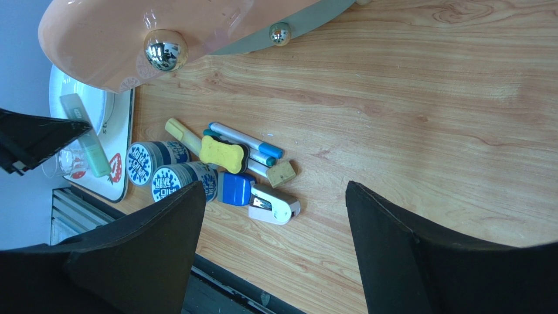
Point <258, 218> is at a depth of 35.4 centimetres.
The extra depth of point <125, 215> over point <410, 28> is 27.8 centimetres.
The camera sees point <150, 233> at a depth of 8.7 centimetres.
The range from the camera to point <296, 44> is 33.9 centimetres.
